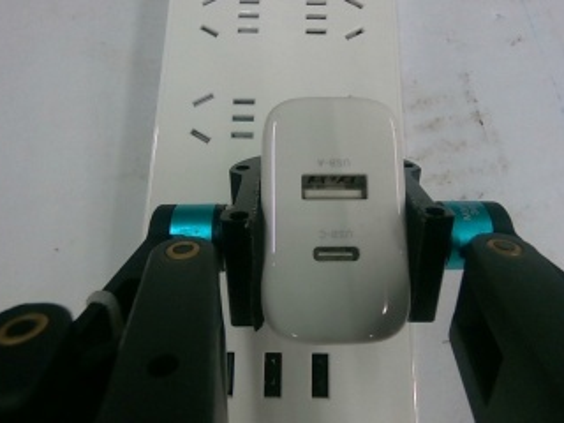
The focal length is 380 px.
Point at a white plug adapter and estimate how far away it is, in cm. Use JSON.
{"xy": [335, 284], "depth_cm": 8.5}
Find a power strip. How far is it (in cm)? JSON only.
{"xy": [258, 53], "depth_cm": 13.9}
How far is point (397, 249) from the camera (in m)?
0.087
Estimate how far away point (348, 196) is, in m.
0.089
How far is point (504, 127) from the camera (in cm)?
16.5
